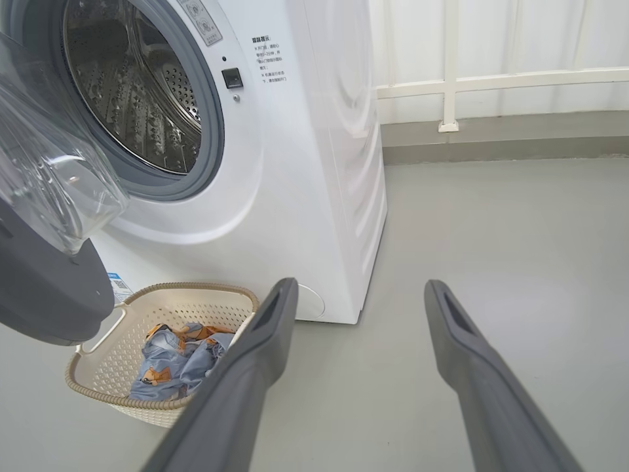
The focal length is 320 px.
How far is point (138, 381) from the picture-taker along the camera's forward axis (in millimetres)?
526

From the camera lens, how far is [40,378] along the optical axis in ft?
2.266

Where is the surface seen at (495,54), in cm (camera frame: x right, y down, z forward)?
(57.2, -57.8, 94.3)

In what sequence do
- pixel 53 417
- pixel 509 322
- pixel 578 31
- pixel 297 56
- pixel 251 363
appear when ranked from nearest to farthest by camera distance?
pixel 251 363, pixel 297 56, pixel 509 322, pixel 53 417, pixel 578 31

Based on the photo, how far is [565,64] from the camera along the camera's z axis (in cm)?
87.0

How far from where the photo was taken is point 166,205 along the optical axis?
558mm

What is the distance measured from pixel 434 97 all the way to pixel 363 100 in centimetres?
65.5

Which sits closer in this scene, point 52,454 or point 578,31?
point 52,454

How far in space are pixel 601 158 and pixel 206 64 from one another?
108.2 centimetres

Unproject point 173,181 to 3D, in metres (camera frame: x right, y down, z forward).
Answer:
(-0.223, -0.086, 0.539)

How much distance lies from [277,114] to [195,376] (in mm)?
411

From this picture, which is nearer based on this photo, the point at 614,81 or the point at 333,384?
the point at 333,384

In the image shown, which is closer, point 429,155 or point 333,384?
point 333,384

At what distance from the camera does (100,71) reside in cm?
54.0

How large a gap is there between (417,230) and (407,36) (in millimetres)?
676

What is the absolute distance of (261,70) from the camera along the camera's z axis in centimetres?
35.3

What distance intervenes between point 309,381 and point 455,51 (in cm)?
103.5

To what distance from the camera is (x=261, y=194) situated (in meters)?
0.460

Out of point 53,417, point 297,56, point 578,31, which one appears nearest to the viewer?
point 297,56

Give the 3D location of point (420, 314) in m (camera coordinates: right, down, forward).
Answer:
(0.199, 0.147, 0.581)

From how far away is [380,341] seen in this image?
55.6 centimetres

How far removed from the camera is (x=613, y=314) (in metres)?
0.470

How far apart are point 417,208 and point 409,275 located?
0.266 metres
